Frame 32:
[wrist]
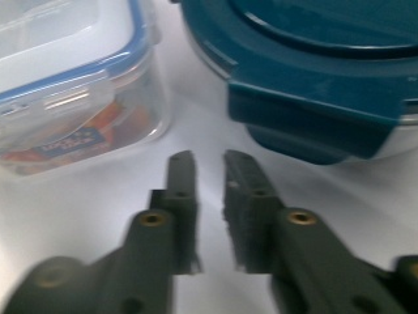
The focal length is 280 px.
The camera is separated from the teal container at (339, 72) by 9.2 centimetres.
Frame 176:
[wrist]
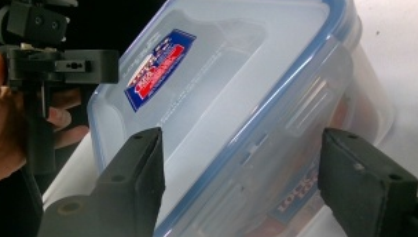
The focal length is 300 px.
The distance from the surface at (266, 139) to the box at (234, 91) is 2.6 centimetres.
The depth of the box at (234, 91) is 11.3 centimetres.
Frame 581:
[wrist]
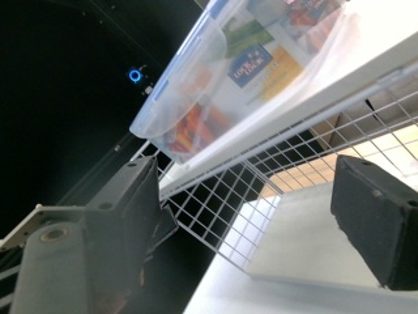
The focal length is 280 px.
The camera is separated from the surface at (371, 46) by 12.1 centimetres.
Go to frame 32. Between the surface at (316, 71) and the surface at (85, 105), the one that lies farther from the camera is the surface at (85, 105).
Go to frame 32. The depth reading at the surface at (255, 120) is 9.9 centimetres.
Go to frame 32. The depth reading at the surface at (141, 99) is 14.3 centimetres.
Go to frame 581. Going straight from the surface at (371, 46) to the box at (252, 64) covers 6.4 centimetres.
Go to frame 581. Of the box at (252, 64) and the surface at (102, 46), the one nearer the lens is the box at (252, 64).
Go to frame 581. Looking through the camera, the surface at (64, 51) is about 138.9 centimetres away.
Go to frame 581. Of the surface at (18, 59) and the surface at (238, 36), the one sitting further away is the surface at (18, 59).
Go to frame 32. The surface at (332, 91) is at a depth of 8.8 centimetres.
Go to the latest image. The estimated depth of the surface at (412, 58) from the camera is 10.2 centimetres.
